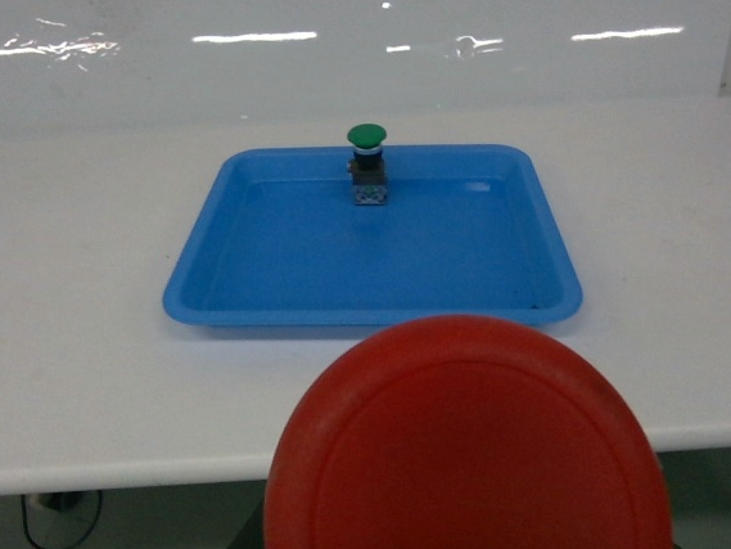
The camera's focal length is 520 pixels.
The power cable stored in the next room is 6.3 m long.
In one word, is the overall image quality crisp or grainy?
Grainy
Depth reading at the spot at (554, 144), in m? Tell me briefly.
0.616 meters or so.
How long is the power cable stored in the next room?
6.3 m
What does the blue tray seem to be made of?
Plastic
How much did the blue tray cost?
Can't tell from the photo
The spot at (528, 520) and the spot at (455, 232): which one is nearer to the camera? Answer in a sentence.
The spot at (528, 520) is closer.
I wonder if the spot at (293, 539) is further away from the camera than the spot at (491, 215).
no
